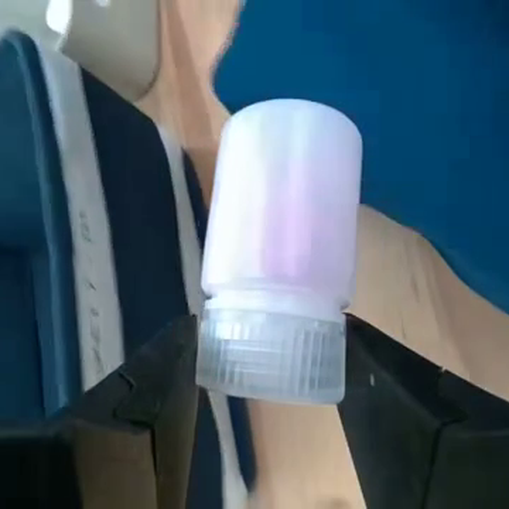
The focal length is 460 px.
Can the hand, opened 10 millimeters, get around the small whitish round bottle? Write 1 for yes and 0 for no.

0

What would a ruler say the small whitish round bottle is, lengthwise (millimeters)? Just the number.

61

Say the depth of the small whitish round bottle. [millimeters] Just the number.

91

